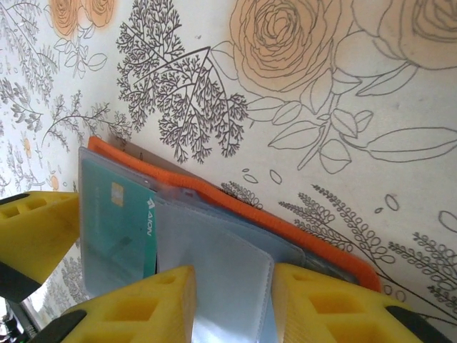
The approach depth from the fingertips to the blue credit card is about 4.4 centimeters.
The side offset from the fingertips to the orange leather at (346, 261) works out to 3.3 centimeters right.
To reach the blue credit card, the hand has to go left.
